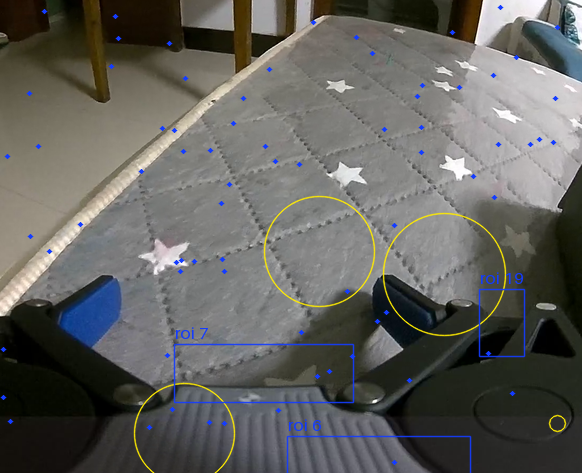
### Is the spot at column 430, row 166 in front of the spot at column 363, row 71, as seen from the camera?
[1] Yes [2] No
1

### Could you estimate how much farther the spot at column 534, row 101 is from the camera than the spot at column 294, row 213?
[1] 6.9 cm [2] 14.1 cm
2

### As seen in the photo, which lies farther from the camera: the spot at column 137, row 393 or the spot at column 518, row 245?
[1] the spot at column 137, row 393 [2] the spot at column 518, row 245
2

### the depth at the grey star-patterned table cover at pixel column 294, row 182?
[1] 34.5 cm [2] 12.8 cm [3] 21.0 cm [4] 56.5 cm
3

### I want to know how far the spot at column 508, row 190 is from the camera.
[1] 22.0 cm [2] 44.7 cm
1

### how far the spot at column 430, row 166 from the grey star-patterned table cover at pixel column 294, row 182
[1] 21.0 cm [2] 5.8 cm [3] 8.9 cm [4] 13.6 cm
3

